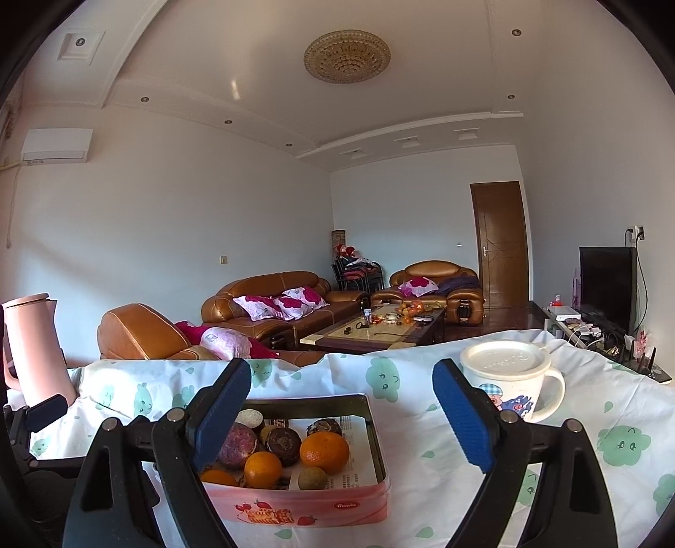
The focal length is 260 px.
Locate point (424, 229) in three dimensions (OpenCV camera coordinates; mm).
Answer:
(1416, -1025, 4152)

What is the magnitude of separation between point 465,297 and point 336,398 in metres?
3.153

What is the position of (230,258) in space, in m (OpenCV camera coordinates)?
(-1.311, -0.385, 2.882)

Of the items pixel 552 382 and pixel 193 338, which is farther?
pixel 193 338

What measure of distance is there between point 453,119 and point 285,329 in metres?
3.470

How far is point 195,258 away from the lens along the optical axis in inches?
96.31

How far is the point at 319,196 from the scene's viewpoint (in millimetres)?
4506

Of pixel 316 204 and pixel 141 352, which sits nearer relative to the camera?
pixel 141 352

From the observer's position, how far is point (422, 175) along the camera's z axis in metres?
4.052

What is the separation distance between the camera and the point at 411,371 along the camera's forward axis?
0.321 metres

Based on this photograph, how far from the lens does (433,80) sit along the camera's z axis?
202.2 centimetres

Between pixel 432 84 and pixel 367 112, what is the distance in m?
0.982

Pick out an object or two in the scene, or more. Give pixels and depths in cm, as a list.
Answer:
- pink tin [295, 508]: 13.5 cm
- lidded cartoon mug [511, 382]: 17.6 cm

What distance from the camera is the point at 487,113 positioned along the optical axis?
2.533 metres

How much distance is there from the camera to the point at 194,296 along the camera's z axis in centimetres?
243.2

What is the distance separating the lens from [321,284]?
395.0cm

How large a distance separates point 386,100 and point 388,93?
0.522 feet

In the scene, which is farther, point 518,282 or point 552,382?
point 518,282
